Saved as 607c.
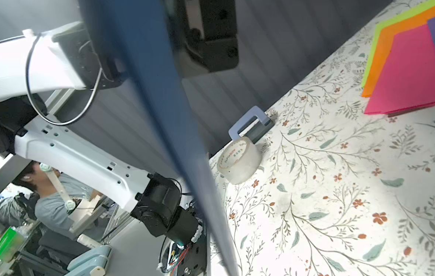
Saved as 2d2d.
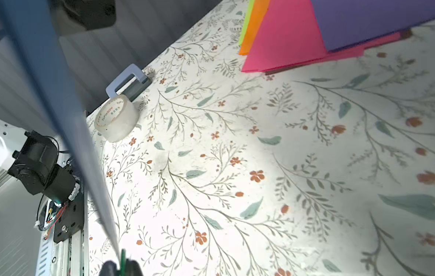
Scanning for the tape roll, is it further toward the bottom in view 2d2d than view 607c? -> no
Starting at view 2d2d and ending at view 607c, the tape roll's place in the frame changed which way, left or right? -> right
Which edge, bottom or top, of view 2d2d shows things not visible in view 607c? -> bottom
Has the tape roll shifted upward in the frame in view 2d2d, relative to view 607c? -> yes
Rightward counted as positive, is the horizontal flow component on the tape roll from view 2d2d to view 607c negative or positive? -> positive
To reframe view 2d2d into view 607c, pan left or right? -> left
